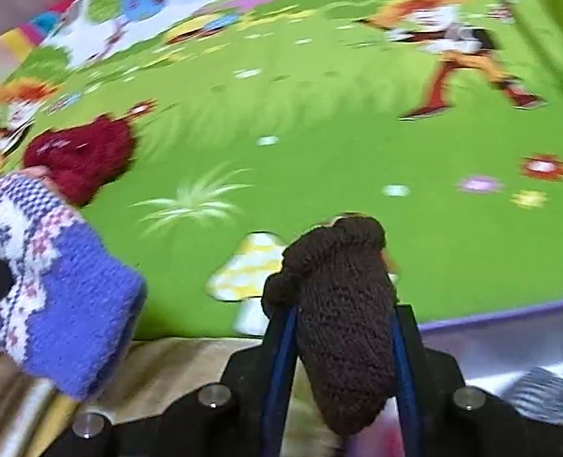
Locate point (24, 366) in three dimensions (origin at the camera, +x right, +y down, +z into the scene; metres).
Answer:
(-0.115, 0.061, 0.157)

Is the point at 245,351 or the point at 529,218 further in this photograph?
the point at 529,218

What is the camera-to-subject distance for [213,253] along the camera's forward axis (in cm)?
28.4

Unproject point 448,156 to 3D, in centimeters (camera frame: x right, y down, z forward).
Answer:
(11.6, -5.0, 27.9)

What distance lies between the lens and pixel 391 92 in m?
0.341

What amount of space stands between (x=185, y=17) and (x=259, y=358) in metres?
0.654

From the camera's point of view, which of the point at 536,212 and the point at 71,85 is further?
the point at 71,85

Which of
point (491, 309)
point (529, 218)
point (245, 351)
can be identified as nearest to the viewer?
point (245, 351)

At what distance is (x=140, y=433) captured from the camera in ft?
0.243

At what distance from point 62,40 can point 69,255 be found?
708 mm

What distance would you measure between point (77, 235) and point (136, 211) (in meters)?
0.182

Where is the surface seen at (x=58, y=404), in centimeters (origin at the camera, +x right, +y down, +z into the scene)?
(-10.8, 8.3, 17.1)

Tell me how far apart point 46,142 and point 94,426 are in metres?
0.374

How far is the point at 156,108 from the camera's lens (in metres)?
0.435

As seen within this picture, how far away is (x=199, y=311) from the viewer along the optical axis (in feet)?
0.847

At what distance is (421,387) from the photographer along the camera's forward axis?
3.21 inches

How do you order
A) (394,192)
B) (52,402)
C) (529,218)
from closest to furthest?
1. (52,402)
2. (529,218)
3. (394,192)

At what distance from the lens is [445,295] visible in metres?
0.219

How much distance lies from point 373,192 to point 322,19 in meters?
0.299

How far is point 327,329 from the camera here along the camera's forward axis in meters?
0.103

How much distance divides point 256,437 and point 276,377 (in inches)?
0.71

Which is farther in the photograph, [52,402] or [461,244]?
[461,244]

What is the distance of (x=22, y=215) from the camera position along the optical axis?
163mm
